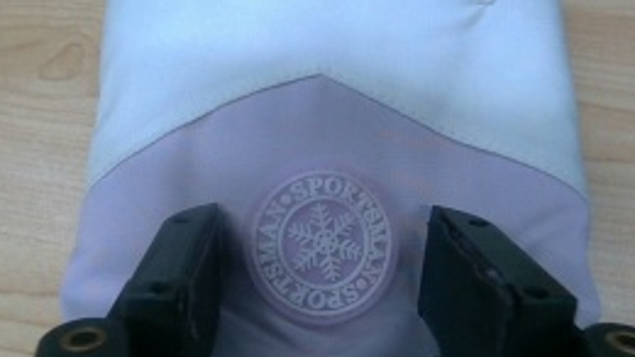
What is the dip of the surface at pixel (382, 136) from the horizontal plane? 23°.
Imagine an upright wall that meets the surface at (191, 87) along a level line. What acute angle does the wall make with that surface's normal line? 10°.
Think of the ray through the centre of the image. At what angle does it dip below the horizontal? 61°.
